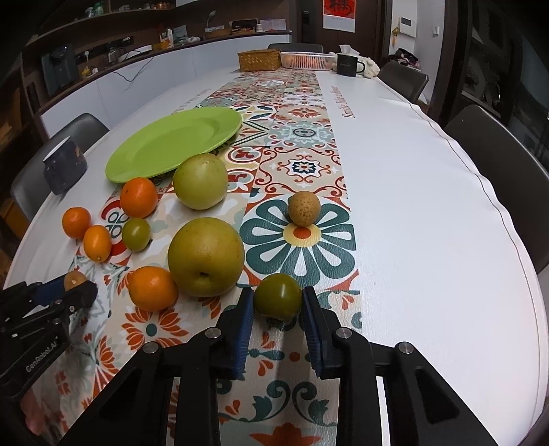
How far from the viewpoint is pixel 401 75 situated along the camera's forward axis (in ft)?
1.77

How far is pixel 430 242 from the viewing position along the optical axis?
15.8 centimetres

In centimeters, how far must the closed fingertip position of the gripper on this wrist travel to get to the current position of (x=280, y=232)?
5.5

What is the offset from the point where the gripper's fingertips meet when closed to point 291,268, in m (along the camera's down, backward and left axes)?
(-0.014, -0.020, -0.009)

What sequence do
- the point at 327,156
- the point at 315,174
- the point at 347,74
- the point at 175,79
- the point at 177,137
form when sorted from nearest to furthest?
1. the point at 315,174
2. the point at 327,156
3. the point at 177,137
4. the point at 347,74
5. the point at 175,79

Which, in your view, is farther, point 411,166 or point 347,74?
point 347,74

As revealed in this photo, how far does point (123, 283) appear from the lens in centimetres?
14.1

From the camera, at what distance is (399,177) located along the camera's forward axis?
0.700ft

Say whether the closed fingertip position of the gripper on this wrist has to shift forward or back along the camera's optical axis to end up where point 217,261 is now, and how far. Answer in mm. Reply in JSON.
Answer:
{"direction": "back", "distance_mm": 20}

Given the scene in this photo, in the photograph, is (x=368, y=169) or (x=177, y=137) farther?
(x=177, y=137)

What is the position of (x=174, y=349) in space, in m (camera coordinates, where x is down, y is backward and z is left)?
(0.045, -0.068, 0.041)

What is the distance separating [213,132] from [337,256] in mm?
244

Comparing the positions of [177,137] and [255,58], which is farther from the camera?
[255,58]

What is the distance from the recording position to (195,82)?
659 millimetres

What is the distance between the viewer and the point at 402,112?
381 mm

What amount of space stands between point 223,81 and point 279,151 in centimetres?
59.1

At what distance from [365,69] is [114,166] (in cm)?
95.6

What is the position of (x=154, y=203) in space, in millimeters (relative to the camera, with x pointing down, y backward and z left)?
(-32, -180, 120)

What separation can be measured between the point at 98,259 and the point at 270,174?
19.1 centimetres

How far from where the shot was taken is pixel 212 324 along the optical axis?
0.410 ft

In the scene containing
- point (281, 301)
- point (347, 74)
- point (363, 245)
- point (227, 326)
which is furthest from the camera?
point (347, 74)

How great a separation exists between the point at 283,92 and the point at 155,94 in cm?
125.6

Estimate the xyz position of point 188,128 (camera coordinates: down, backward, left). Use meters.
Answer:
(-0.180, -0.298, 0.149)

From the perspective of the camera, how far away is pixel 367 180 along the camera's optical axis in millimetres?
208

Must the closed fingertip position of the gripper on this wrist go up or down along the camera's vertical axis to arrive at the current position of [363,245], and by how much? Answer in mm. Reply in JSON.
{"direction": "up", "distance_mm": 30}

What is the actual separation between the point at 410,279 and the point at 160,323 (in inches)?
7.38

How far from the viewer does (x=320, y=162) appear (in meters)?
0.23
